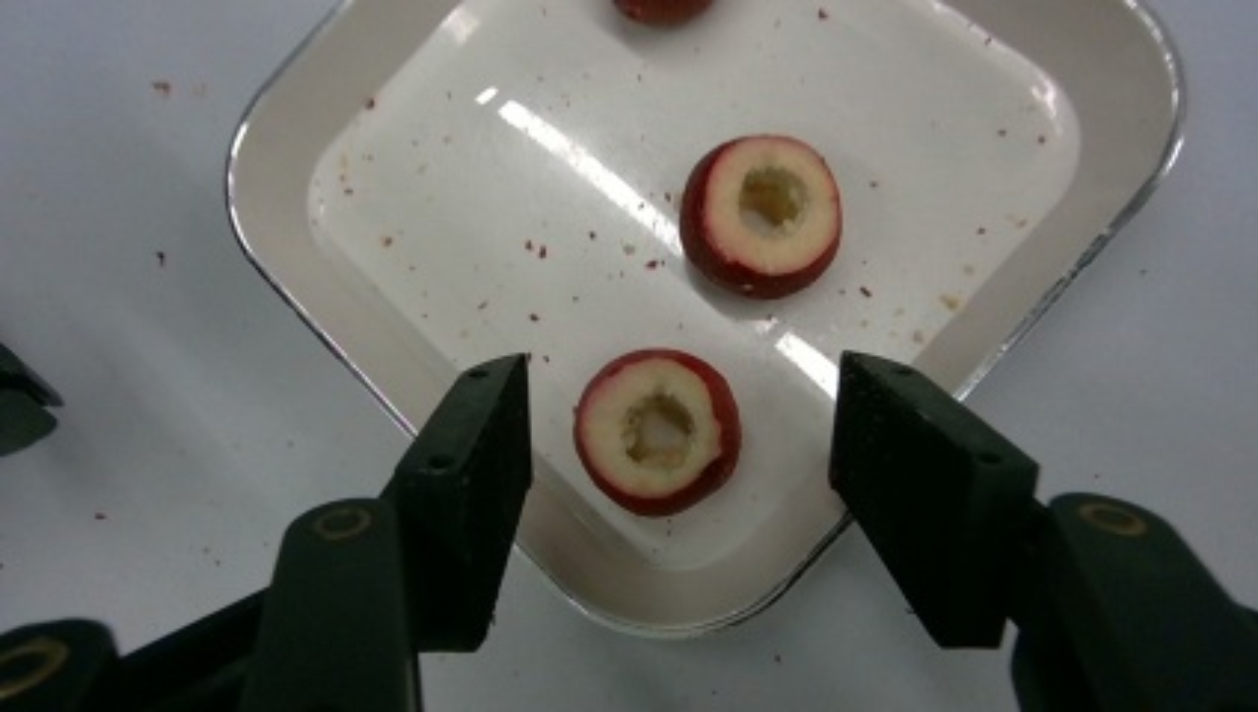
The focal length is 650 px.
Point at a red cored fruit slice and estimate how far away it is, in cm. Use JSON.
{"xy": [657, 431], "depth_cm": 11.7}
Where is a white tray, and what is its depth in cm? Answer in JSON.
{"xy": [473, 137], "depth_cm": 15.0}
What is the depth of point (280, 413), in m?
0.151
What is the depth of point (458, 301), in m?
0.145
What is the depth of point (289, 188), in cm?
15.2
